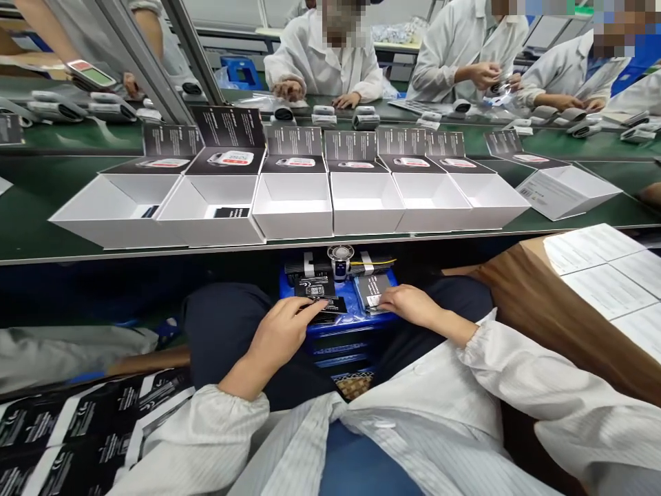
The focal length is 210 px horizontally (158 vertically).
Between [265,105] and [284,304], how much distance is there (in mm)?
906

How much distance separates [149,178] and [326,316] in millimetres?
485

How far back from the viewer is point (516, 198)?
0.359m

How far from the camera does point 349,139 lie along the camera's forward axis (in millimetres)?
468

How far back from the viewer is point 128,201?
413 mm

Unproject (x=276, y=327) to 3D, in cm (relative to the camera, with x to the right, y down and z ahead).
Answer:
(-7.5, 14.8, 31.9)

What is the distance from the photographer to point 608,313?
0.856 ft

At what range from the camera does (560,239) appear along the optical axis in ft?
1.155

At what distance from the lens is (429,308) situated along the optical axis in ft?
1.170

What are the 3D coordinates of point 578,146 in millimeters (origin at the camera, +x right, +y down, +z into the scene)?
(1055, -573, 783)

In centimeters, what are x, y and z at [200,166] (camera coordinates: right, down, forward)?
(-21.3, -17.9, 37.6)

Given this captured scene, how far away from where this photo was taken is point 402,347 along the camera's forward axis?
0.434 meters

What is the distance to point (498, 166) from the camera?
113.6cm

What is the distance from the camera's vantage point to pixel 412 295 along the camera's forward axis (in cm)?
38.3
